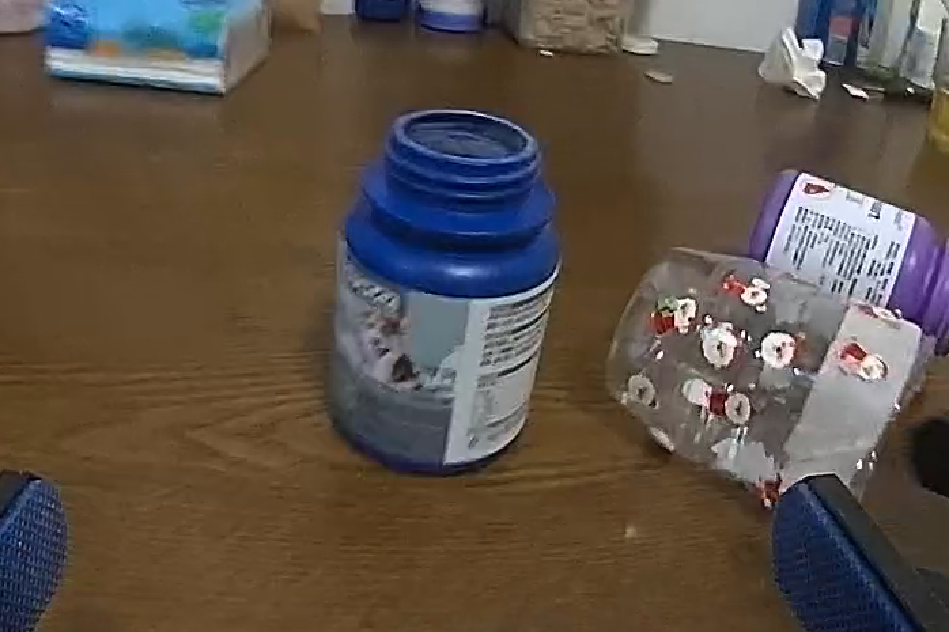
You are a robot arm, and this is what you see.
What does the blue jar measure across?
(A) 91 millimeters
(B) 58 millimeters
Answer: (B) 58 millimeters
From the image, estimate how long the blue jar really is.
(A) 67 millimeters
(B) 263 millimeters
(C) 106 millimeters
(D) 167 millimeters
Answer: (C) 106 millimeters
